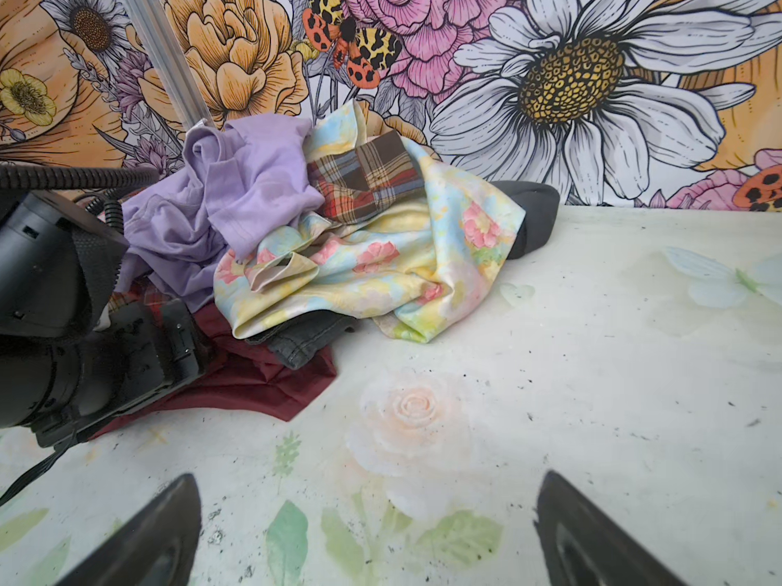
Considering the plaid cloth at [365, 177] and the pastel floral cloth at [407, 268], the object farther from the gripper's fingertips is the plaid cloth.
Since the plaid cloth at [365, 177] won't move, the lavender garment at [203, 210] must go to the right in the image to meet it.
